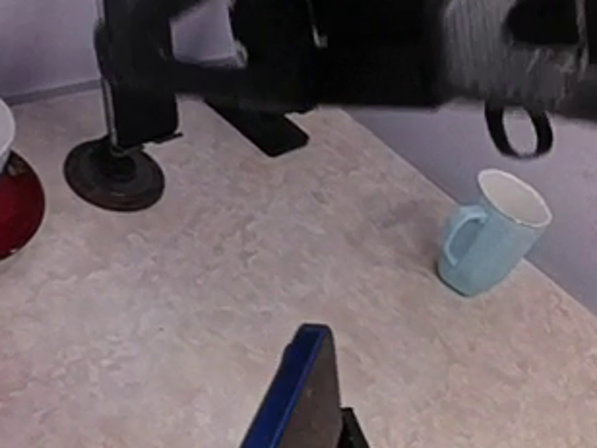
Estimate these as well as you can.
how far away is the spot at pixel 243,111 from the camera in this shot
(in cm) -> About 76 cm
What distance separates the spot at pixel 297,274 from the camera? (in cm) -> About 61 cm
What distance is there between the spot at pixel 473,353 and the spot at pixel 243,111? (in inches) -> About 14 in
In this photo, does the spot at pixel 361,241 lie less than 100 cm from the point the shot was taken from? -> Yes
